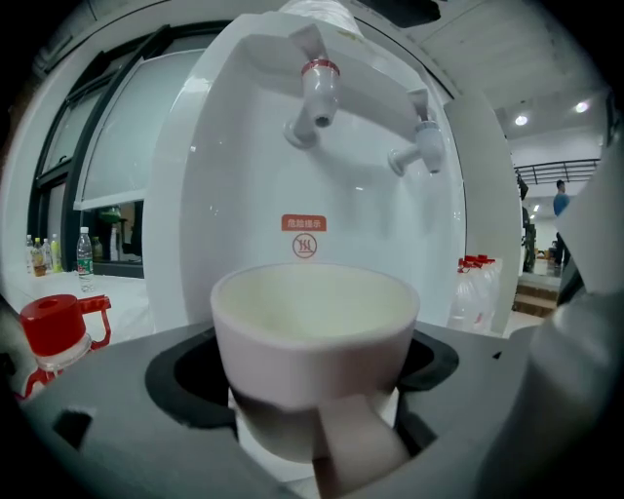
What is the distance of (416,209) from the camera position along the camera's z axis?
13.7 centimetres

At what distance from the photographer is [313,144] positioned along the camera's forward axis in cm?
13.2

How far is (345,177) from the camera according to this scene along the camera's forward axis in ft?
0.38

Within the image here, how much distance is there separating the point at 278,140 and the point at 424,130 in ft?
0.45

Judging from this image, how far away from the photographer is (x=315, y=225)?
13.4cm

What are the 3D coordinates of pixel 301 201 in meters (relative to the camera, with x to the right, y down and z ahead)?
(-0.010, -0.044, 0.131)

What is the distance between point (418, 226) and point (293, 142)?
0.16m

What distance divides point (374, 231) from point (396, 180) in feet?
0.23

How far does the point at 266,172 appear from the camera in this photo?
0.12 meters

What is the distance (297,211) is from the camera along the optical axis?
13.0cm

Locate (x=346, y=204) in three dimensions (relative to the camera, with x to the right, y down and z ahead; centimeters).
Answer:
(2.7, -3.5, 11.1)

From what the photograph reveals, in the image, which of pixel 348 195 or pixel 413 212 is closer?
pixel 348 195

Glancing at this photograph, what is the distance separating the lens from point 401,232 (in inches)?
5.12

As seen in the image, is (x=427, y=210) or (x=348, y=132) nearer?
(x=348, y=132)

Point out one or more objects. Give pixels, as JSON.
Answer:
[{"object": "red-ringed tap", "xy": [314, 93]}, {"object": "red-capped container", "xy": [54, 326]}, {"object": "white water dispenser", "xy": [245, 176]}, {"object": "pale cup", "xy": [314, 336]}]

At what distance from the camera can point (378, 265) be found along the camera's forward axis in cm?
14.0

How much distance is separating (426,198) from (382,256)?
9.3 centimetres

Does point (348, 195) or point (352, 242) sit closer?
point (348, 195)
